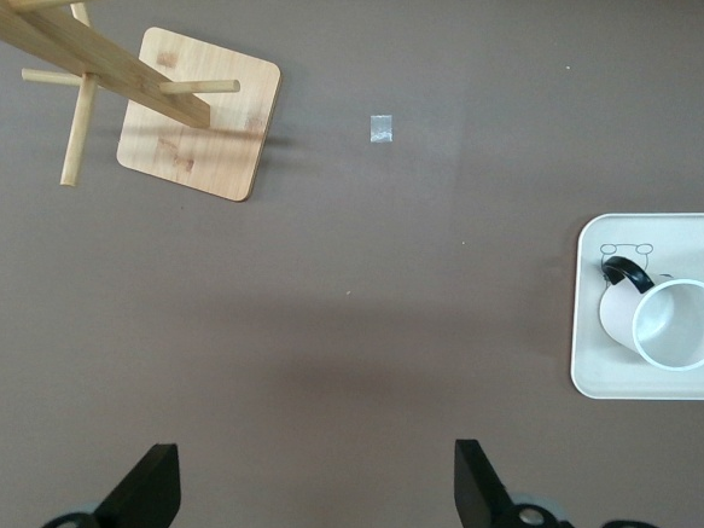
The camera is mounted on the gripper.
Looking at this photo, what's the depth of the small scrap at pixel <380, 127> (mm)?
535 mm
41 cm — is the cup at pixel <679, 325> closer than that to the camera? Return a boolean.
false
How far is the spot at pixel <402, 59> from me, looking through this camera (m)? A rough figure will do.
0.53 m
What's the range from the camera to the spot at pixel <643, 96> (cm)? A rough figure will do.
52 cm
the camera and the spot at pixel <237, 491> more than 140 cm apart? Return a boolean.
false
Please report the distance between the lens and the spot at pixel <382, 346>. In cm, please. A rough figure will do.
56 cm
